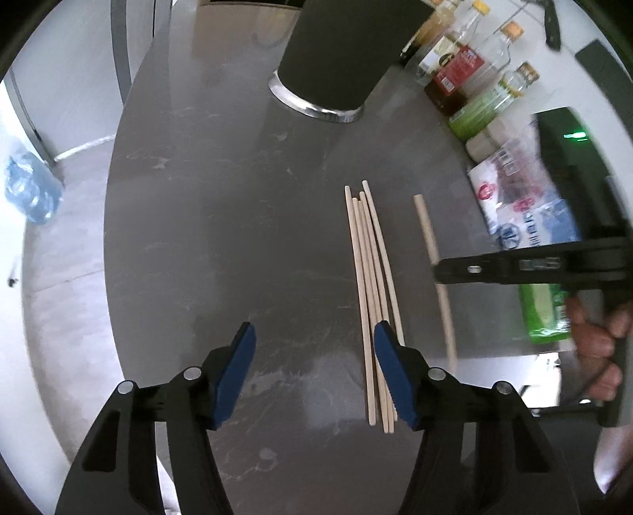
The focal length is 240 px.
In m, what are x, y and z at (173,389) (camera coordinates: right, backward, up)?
(-0.048, -0.064, -0.042)

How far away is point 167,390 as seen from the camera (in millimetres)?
63

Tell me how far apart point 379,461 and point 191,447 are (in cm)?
17.9

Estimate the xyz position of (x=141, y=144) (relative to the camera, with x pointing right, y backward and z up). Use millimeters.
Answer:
(-150, -148, 102)

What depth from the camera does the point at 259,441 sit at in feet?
0.422

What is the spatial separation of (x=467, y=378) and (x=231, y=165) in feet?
1.000

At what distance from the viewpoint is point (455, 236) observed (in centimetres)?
24.7

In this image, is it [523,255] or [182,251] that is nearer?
[523,255]

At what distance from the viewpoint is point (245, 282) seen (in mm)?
155

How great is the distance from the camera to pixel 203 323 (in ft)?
0.456

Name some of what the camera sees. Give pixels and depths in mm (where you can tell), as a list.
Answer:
- packets [526,214]
- grey table [222,246]: 156 mm

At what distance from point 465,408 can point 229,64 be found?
35.4 centimetres

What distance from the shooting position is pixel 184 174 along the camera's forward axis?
15.7 cm

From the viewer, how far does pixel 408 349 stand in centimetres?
9.2

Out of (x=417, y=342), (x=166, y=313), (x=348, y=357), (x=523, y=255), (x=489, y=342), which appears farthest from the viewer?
(x=489, y=342)

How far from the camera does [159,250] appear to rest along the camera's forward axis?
139 mm

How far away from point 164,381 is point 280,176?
172 mm
